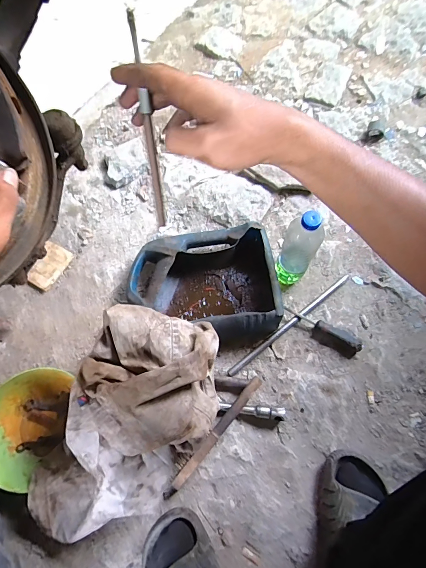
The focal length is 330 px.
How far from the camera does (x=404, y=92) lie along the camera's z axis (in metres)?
0.898

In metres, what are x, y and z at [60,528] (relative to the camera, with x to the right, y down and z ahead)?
(-0.247, 0.396, 0.527)

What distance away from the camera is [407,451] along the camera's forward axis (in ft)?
1.896

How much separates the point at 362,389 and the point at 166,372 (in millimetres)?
422

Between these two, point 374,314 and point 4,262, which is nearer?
point 4,262

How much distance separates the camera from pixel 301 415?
619 mm

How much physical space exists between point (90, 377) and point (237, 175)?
23.58 inches

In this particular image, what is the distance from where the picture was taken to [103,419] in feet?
1.509

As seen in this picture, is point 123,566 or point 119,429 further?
point 123,566

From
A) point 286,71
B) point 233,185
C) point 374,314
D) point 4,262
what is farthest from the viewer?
point 286,71

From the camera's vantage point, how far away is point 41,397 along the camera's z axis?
0.650 m

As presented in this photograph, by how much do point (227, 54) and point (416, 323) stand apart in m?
0.904

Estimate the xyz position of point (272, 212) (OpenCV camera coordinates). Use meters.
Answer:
(0.149, -0.179, 0.809)

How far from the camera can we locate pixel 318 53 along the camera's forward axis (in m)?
0.954

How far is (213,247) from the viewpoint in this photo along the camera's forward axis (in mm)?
781

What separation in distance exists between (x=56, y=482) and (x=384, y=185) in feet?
2.065

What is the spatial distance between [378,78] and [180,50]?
1.917ft

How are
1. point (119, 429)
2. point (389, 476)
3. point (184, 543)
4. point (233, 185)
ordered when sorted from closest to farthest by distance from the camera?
point (119, 429), point (184, 543), point (389, 476), point (233, 185)

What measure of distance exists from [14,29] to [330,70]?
793 mm

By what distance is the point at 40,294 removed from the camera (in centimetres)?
72.8

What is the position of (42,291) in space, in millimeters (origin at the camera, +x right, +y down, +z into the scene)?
(-383, 17, 730)

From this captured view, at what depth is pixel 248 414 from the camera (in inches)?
24.27

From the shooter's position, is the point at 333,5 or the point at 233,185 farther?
the point at 333,5
